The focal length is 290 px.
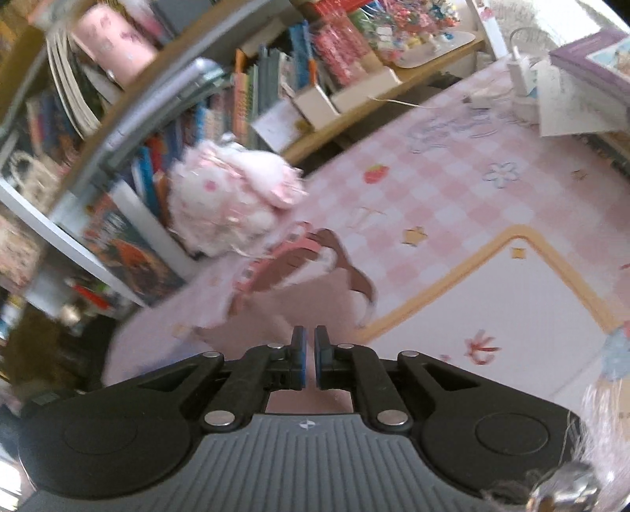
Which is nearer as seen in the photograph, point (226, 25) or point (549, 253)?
point (549, 253)

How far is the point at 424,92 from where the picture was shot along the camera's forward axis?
1.753ft

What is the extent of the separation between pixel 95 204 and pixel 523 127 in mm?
909

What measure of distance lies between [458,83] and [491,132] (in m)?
0.18

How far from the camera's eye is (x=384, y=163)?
1.264 feet

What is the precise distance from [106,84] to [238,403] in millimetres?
553

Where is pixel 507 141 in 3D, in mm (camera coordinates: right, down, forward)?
(243, -145, 268)

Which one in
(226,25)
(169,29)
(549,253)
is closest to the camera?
(549,253)

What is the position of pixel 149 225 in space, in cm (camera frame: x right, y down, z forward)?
(-28.9, -6.9, 49.2)

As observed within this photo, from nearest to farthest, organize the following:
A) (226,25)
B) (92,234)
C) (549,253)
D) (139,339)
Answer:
(549,253)
(226,25)
(92,234)
(139,339)

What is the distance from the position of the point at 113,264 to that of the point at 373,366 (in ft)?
2.01

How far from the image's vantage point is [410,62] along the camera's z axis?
42.0cm

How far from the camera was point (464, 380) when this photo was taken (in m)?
0.07

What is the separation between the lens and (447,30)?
1.217 ft

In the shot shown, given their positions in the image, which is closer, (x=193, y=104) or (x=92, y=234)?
(x=193, y=104)

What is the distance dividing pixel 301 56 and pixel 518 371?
0.54m

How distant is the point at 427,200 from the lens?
300mm

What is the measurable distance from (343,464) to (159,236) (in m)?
0.54

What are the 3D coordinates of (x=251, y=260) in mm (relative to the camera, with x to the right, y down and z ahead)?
(-81, -3, 441)

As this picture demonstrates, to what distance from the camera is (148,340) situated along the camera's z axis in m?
0.52

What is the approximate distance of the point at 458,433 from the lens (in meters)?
0.05

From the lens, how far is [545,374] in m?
0.14

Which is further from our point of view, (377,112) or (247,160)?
(377,112)
